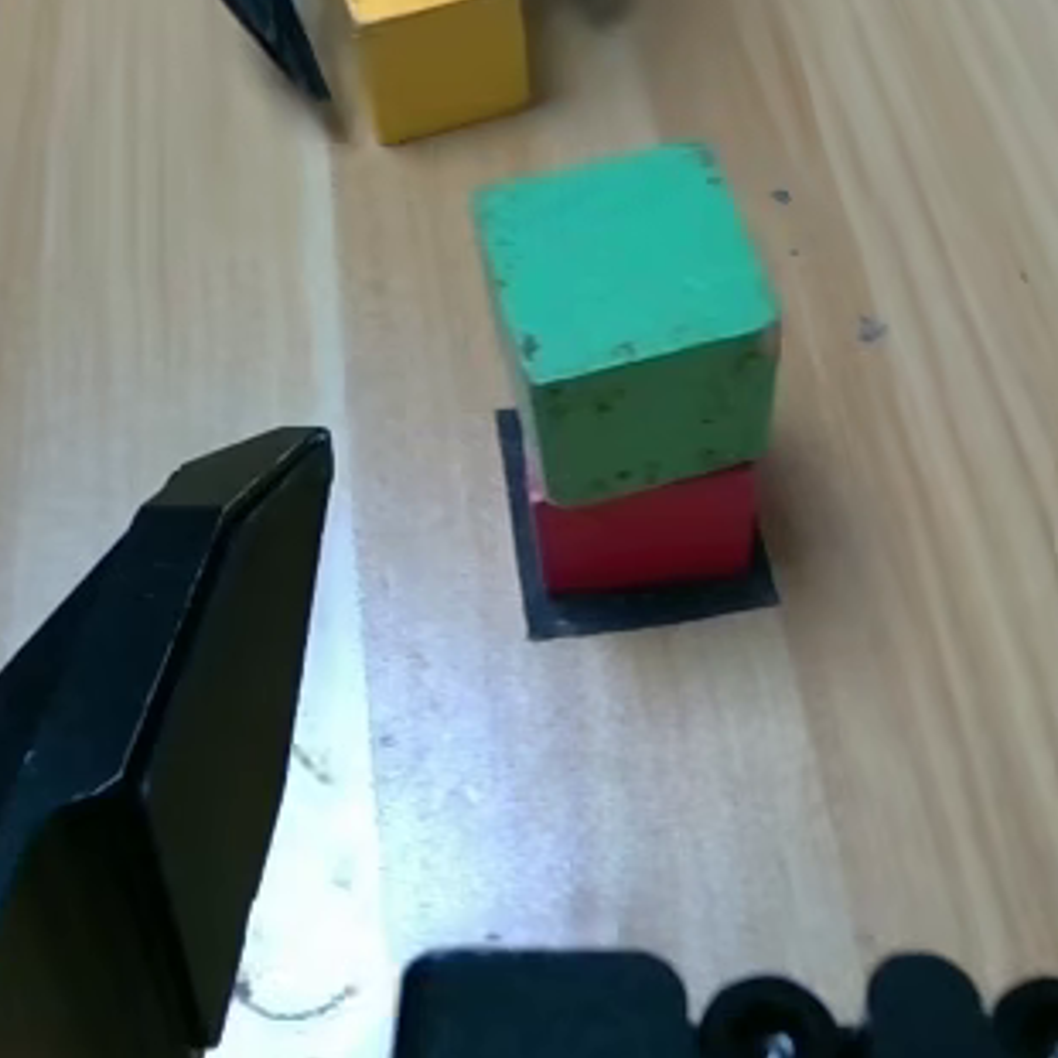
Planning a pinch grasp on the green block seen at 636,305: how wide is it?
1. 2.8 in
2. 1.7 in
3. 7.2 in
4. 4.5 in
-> 2.
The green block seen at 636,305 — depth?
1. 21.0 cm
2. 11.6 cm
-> 1.
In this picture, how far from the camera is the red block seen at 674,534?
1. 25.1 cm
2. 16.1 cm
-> 1.
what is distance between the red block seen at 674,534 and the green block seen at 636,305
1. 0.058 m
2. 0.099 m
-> 1.
